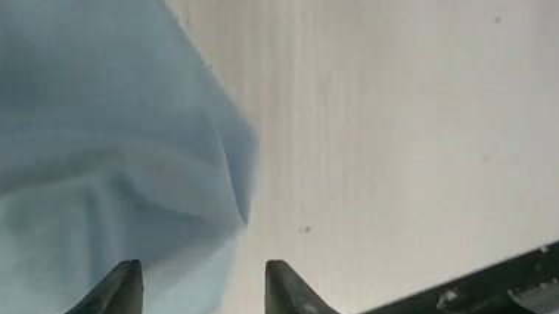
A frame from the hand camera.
Give the straight-line distance between the light blue cleaning cloth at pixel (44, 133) and the tool tip.
A) 12 centimetres B) 6 centimetres
B)
